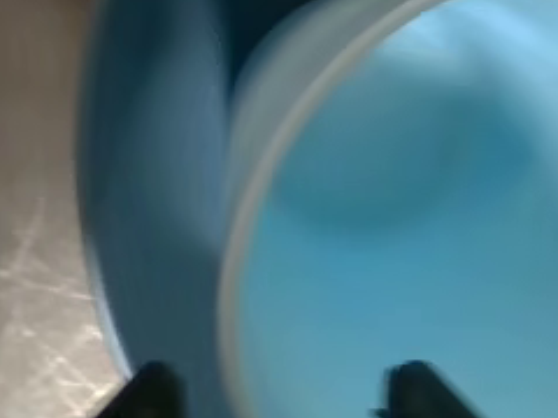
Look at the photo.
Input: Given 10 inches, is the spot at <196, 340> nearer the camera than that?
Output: Yes
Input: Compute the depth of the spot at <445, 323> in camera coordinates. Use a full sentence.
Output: The range from the camera to the spot at <445, 323> is 142 millimeters.
